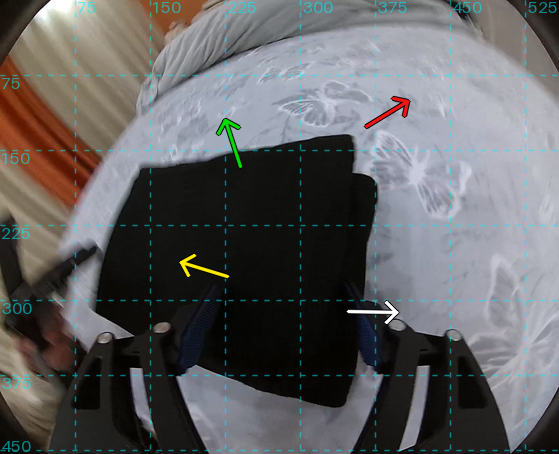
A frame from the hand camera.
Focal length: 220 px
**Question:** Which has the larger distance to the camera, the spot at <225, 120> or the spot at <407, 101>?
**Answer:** The more distant is the spot at <225, 120>.

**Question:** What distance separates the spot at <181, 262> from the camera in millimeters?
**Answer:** About 171 millimeters.

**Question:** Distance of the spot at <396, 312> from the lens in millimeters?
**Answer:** Roughly 124 millimeters.

